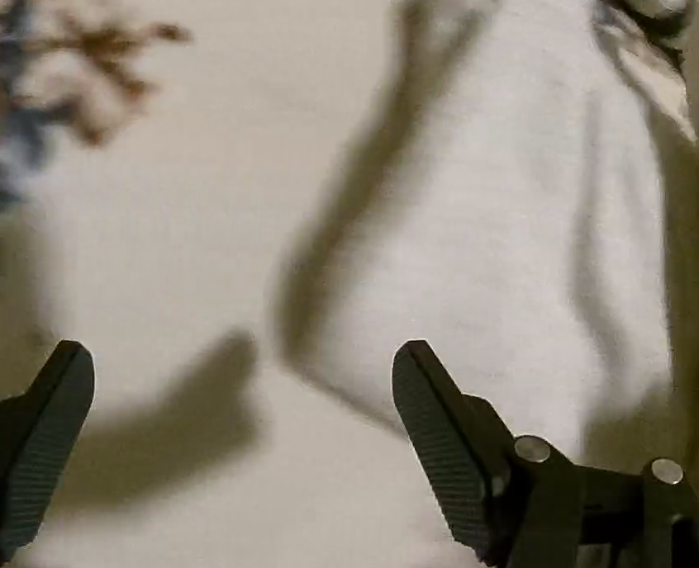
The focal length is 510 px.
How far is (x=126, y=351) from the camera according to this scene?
0.550 ft

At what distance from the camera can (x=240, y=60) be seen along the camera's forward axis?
0.19m

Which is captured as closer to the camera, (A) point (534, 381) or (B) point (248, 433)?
(B) point (248, 433)

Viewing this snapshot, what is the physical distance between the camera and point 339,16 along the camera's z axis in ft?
0.70

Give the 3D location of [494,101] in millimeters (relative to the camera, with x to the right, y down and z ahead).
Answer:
(73, -85, 228)

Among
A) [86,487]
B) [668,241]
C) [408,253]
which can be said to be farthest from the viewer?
[668,241]

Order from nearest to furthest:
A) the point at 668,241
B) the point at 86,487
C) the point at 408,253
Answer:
1. the point at 86,487
2. the point at 408,253
3. the point at 668,241

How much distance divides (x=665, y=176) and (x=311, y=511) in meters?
0.29

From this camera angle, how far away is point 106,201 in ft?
0.55

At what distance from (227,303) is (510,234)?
5.14 inches

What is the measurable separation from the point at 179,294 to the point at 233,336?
0.082 ft

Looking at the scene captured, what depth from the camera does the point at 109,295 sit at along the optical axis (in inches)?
6.57

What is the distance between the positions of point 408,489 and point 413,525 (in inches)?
0.70

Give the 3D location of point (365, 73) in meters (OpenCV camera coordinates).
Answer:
(0.010, -0.093, 0.215)

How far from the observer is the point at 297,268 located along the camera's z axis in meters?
0.19

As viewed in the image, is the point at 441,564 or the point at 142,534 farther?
the point at 441,564

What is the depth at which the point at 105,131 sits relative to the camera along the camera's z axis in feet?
0.56

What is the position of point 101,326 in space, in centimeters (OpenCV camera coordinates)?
(-8.7, 1.7, 16.5)

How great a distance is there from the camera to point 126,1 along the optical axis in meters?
0.18

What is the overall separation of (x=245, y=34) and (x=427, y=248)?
119 mm

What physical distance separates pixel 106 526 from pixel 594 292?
25.0 centimetres

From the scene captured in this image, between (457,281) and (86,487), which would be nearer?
(86,487)

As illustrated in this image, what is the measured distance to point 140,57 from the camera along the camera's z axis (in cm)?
17.8
